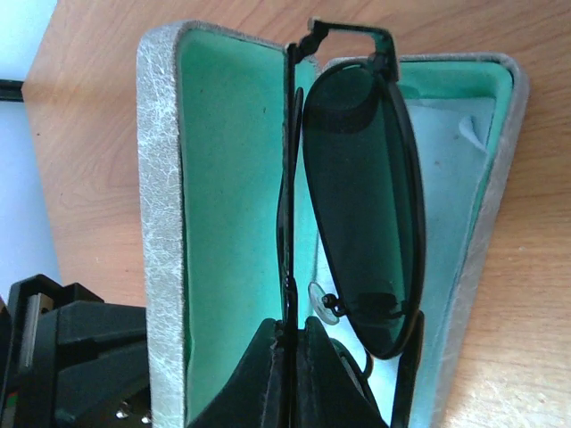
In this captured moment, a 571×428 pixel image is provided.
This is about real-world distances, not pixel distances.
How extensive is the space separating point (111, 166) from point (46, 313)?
21.5cm

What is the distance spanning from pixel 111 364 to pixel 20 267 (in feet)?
1.958

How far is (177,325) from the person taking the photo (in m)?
0.104

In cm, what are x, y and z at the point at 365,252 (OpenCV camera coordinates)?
(2.6, 1.3, 11.2)

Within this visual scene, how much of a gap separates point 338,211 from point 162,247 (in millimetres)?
55

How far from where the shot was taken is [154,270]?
0.338ft

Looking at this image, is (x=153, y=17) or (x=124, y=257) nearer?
(x=153, y=17)

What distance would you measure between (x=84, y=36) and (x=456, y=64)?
0.360 meters

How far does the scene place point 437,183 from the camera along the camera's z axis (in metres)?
0.119

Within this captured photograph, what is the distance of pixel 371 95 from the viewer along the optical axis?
0.096m

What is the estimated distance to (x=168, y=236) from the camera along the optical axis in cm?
9.6

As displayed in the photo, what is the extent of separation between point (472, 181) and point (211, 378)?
0.108 metres

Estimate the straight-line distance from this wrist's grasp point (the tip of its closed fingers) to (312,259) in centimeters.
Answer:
5.9

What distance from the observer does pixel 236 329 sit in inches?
4.85

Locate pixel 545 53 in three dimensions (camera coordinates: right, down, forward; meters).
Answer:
(0.072, -0.044, 0.096)

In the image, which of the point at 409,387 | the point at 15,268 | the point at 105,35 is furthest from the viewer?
the point at 15,268

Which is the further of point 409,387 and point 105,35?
point 105,35

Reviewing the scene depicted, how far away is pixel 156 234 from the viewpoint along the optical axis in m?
0.098

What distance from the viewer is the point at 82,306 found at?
0.152 meters

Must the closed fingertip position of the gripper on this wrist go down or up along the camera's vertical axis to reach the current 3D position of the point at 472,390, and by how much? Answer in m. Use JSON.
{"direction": "down", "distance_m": 0.032}

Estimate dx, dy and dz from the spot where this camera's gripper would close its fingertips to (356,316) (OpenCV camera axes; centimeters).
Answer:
(2.3, 0.4, 2.5)

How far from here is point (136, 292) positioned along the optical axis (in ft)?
1.110

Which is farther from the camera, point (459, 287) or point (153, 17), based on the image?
point (153, 17)

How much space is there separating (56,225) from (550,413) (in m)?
0.619

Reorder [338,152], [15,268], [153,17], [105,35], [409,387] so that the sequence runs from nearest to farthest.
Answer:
[338,152] → [409,387] → [153,17] → [105,35] → [15,268]

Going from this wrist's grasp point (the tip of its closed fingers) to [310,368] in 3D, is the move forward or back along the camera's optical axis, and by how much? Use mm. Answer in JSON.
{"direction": "back", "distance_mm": 28}

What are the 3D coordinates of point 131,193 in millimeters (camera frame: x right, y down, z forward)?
(-137, -17, 310)
